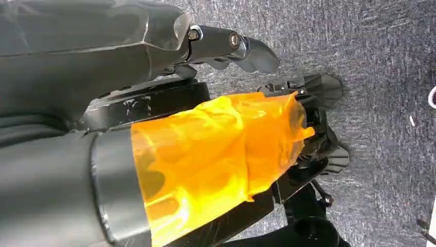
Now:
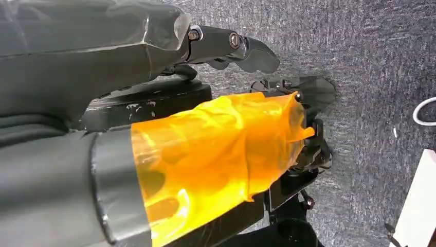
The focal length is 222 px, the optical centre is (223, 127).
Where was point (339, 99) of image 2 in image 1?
[347, 94]
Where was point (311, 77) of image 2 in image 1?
[316, 75]
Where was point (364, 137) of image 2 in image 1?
[379, 130]
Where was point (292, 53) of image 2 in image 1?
[293, 54]
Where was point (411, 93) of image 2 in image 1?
[422, 78]
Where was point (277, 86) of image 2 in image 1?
[282, 88]
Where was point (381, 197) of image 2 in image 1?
[408, 191]
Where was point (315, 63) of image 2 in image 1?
[318, 60]
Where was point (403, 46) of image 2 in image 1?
[405, 31]
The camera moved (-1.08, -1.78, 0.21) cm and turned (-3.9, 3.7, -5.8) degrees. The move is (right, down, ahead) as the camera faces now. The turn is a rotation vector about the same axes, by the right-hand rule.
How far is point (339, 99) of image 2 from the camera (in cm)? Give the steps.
Same point in image 1: (347, 94)
Lens distortion: small
Corrected for the turn = (347, 94) rotated by (3.9, -3.7, 5.8) degrees = (333, 92)
Shift in y = 92 - 99 = -7 px, too small to triangulate
Depth by eye ≈ 50.5 cm
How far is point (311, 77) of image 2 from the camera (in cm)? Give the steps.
Same point in image 1: (316, 75)
Lens distortion: small
Corrected for the turn = (316, 75) rotated by (3.9, -3.7, 5.8) degrees = (306, 69)
Shift in y = 69 - 77 = -8 px, too small to triangulate
Depth by eye ≈ 51.2 cm
